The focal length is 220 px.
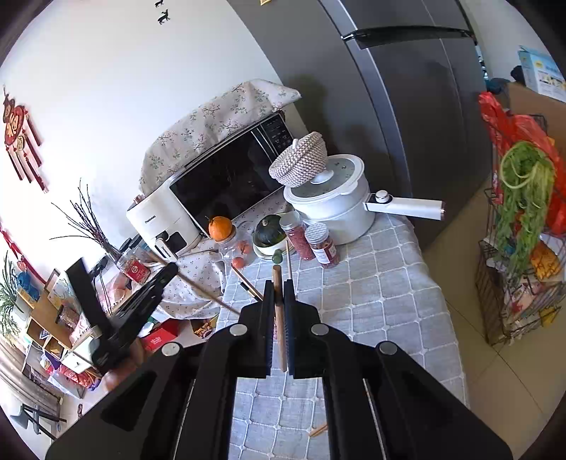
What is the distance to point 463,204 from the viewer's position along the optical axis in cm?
74.0

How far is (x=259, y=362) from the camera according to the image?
68mm

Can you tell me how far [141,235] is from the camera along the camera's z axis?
0.794m

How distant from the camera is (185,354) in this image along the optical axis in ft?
0.219

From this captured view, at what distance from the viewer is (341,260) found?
0.576 meters

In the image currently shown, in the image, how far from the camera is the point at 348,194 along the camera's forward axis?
0.499 metres

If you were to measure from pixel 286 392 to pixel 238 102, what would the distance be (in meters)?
0.791

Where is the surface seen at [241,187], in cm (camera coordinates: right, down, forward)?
(-13.3, -16.3, 74.7)

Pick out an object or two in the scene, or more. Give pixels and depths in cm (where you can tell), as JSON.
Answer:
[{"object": "wire rack", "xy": [493, 295]}, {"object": "grey checked tablecloth", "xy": [382, 294], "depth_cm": 44.3}]

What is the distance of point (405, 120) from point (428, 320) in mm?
494

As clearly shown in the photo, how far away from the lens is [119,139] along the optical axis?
764 mm

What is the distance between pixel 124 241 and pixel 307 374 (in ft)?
3.941

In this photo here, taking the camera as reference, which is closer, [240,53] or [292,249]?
[292,249]

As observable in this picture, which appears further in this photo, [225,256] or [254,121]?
[225,256]

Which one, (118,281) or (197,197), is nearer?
(197,197)

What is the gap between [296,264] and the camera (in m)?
0.649

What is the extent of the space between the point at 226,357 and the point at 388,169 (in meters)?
0.713

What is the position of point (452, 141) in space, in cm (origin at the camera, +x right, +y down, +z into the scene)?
(63.0, -33.7, 54.6)
